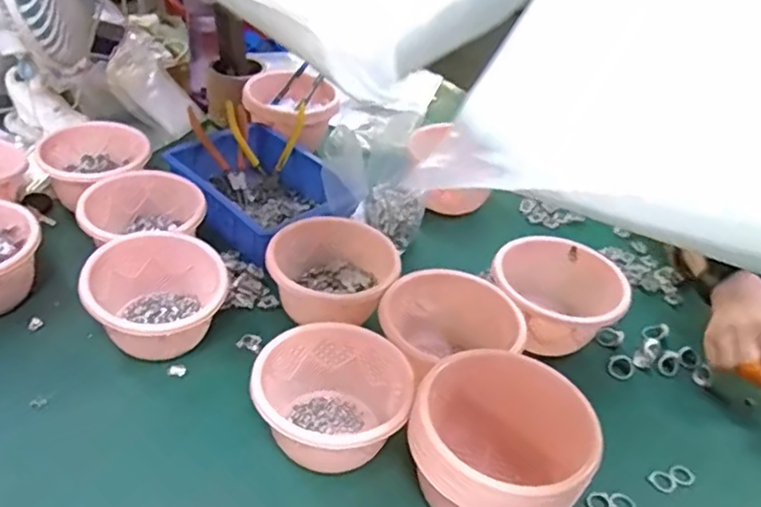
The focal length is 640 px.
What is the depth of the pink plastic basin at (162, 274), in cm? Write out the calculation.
Edge pixels: (77, 292), (227, 292)
Actual size ≈ 16.5 cm
Size in the image = 227 − 77 = 150 px
Depth = focal length × actual size / size in the image = 640 × 16.5 / 150 = 70.4 cm
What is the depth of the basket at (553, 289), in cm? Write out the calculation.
Edge pixels: (491, 278), (628, 279)
Actual size ≈ 16.1 cm
Size in the image = √((628 − 491)² + (279 − 278)²) = 137 px
Depth = focal length × actual size / size in the image = 640 × 16.1 / 137 = 75.2 cm
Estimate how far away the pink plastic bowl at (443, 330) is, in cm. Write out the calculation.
Edge pixels: (386, 337), (511, 300)
Actual size ≈ 14.2 cm
Size in the image = √((511 − 386)² + (337 − 300)²) = 130 px
Depth = focal length × actual size / size in the image = 640 × 14.2 / 130 = 69.9 cm
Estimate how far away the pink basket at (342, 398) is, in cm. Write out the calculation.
Edge pixels: (249, 395), (414, 395)
Actual size ≈ 16.3 cm
Size in the image = 414 − 249 = 165 px
Depth = focal length × actual size / size in the image = 640 × 16.3 / 165 = 63.2 cm
